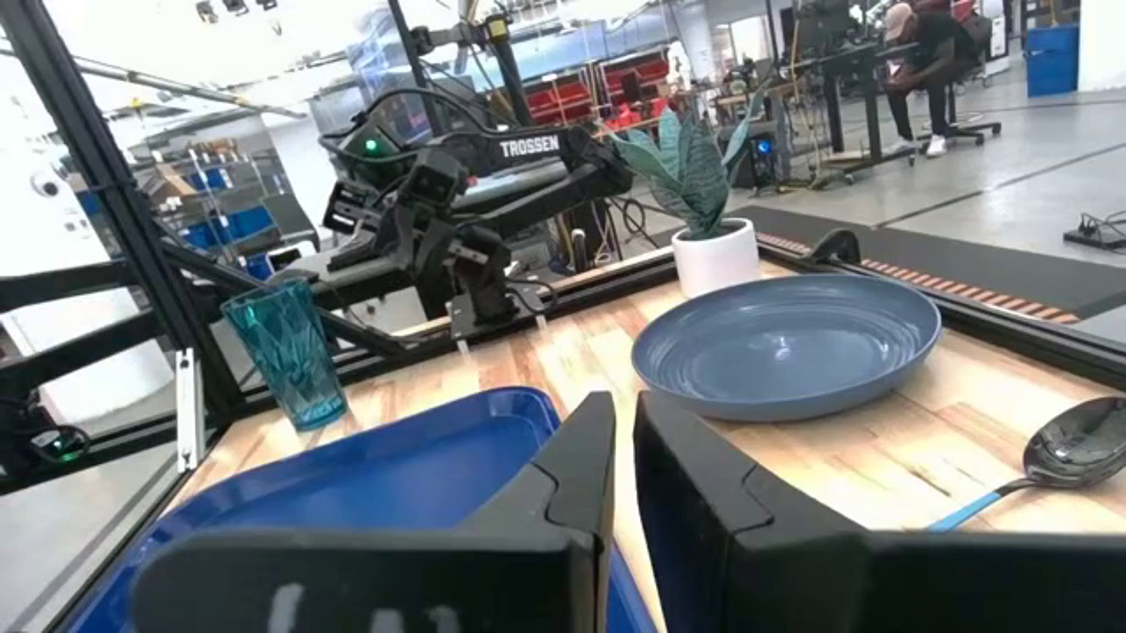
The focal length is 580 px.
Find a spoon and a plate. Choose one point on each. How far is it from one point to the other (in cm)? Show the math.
Spoon: at (1077, 449), depth ≈ 30.1 cm
Plate: at (780, 350), depth ≈ 53.8 cm
Offset across the image ≈ 8.1 cm
Depth offset = 53.8 − 30.1 = 23.7 cm
Straight-line distance = √(offset across the image² + depth offset²) = √(8.1² + 23.7²) = 25.0 cm
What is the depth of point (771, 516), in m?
0.062
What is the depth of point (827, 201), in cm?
471.3
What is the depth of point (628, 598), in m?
0.263
